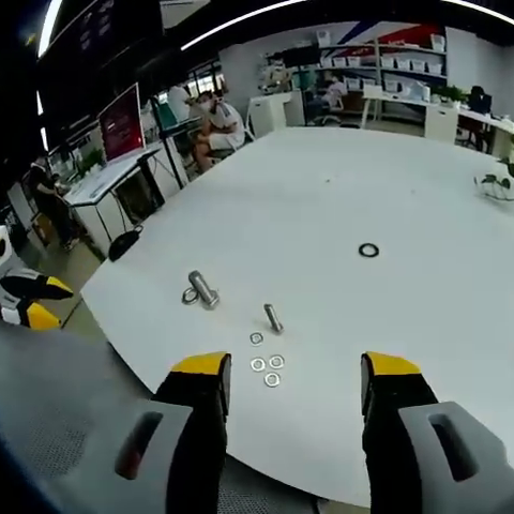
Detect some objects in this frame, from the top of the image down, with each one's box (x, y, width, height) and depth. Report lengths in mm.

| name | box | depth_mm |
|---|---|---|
| white storage bin | [345, 77, 17, 14] | 4218 |
| white storage bin | [384, 79, 15, 14] | 3804 |
| metal ring | [181, 287, 18, 18] | 366 |
| small metal bolt | [263, 304, 21, 30] | 287 |
| small metal washer | [269, 354, 16, 15] | 266 |
| small metal washer | [251, 358, 15, 14] | 267 |
| small metal washer | [264, 373, 17, 15] | 249 |

